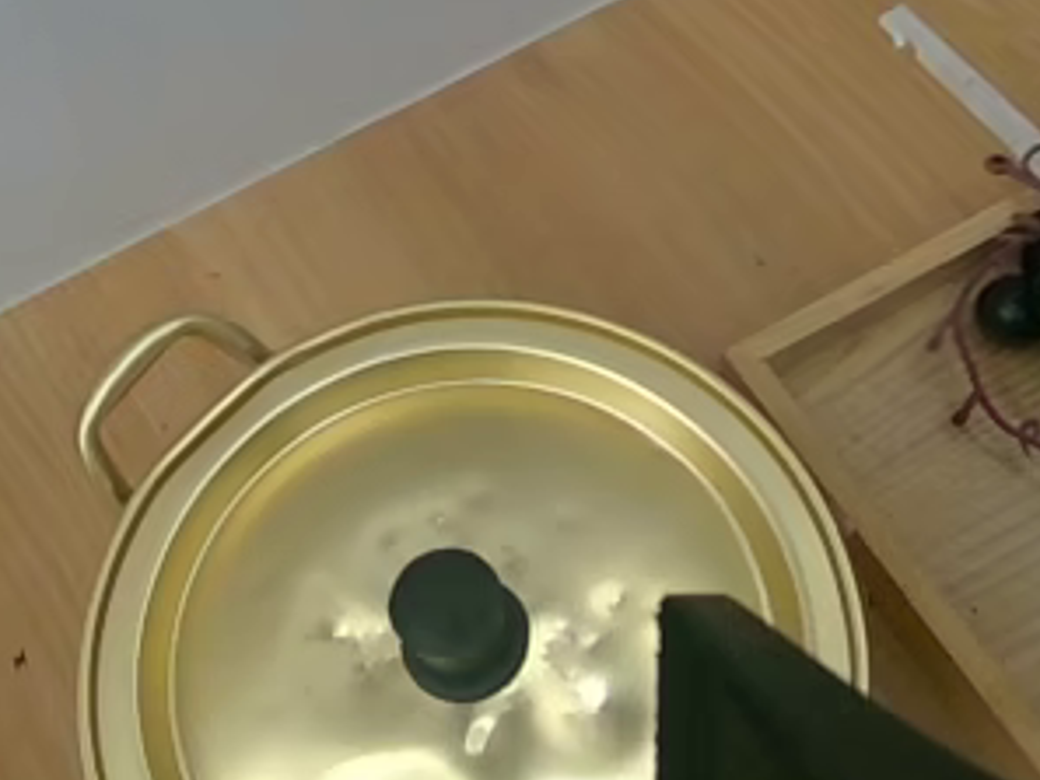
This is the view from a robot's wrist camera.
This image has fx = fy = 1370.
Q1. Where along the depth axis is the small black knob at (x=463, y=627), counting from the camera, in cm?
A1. ~27.1 cm

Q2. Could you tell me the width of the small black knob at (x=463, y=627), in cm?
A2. ~2.5 cm

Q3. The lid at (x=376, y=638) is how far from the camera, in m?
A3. ~0.297 m

